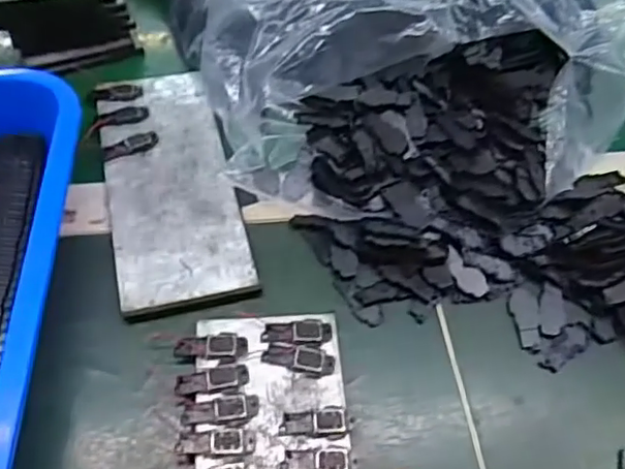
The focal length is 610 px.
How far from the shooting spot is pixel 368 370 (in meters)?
0.346

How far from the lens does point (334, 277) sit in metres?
0.377

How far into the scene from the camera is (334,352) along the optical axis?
0.343 metres

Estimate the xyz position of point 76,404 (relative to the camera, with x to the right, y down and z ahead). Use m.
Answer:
(-0.125, 0.090, 0.324)

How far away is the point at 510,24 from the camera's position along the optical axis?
405 millimetres

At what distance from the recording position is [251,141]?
39.1 cm

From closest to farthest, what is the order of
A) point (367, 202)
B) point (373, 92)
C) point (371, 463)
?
point (371, 463), point (367, 202), point (373, 92)

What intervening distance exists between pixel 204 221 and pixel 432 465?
0.644 feet

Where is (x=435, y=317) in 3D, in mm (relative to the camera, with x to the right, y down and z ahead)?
(74, 50, 368)

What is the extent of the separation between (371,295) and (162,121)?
0.196 metres

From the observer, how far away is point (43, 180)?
348 mm

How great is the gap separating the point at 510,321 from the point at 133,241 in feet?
0.768

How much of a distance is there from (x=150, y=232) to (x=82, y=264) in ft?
0.145

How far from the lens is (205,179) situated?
0.407 meters

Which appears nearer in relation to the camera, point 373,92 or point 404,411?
point 404,411

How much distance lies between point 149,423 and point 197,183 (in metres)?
0.157

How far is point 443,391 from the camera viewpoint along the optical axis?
344 mm

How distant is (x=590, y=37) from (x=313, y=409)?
333mm

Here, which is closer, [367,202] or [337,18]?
[337,18]

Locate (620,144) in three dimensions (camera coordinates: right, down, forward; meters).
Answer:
(0.253, -0.074, 0.504)

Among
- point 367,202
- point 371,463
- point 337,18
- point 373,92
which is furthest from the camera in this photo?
point 373,92

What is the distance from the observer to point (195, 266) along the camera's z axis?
368 millimetres
